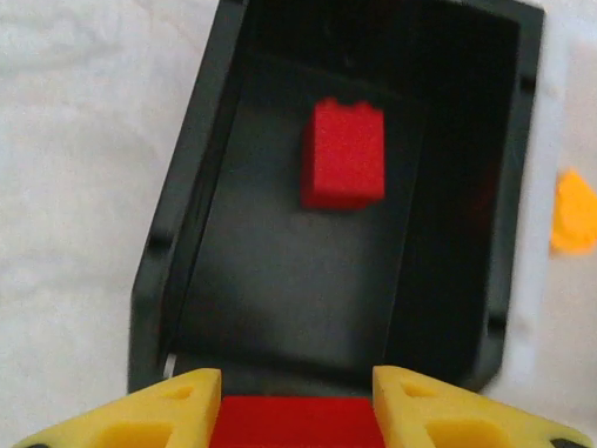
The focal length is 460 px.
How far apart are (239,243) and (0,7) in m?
0.16

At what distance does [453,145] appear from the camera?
0.21 m

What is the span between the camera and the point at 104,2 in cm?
22.8

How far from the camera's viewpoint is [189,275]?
20.4 cm

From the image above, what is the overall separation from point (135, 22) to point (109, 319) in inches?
5.77

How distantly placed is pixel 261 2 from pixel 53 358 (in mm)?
176

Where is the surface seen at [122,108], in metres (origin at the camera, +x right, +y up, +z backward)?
(-0.086, 0.056, -0.222)

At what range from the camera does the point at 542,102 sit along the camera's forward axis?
17.2cm

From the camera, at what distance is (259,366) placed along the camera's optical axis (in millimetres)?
213

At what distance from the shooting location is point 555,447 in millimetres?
61

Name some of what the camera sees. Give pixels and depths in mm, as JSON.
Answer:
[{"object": "black bin", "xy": [194, 206], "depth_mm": 160}, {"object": "red lego", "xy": [297, 435], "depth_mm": 74}]

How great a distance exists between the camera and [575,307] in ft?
0.81

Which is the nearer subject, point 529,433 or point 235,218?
point 529,433

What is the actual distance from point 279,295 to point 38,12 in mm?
182

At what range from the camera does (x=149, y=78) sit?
0.23 metres

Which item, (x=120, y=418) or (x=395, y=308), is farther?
(x=395, y=308)

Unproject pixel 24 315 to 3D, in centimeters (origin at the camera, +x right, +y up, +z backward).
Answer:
(-12.1, -4.1, -20.1)

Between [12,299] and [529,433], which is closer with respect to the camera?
[529,433]
